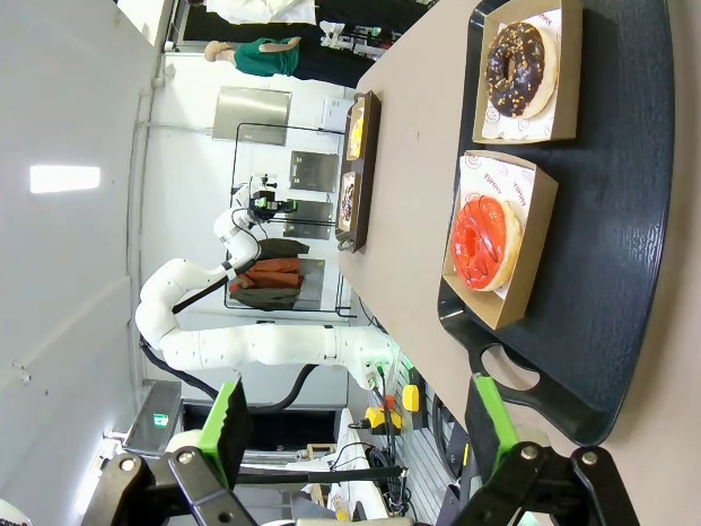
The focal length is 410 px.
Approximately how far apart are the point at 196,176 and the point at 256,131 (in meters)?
0.787

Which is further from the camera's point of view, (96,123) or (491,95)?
(96,123)

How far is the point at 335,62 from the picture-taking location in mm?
2696

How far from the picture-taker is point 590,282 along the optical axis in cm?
26.8

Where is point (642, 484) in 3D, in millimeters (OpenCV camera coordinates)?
(192, 143, 189)

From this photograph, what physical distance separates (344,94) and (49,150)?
302.4cm

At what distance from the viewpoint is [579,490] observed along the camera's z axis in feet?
0.255

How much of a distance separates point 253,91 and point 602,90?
13.960ft

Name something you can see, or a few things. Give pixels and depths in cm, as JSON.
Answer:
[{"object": "red donut", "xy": [484, 242], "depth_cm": 35.7}]

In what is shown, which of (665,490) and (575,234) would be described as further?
(575,234)

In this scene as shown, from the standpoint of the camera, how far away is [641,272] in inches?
8.65

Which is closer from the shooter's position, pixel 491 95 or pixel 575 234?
pixel 575 234

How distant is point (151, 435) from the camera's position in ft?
12.223

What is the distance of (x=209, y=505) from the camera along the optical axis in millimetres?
71

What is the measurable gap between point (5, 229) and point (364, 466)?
2.249 metres

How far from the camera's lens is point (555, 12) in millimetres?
274

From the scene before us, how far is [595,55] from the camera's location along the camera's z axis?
25.4 centimetres

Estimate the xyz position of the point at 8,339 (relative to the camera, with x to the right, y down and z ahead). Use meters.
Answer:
(-2.019, 0.434, 1.774)
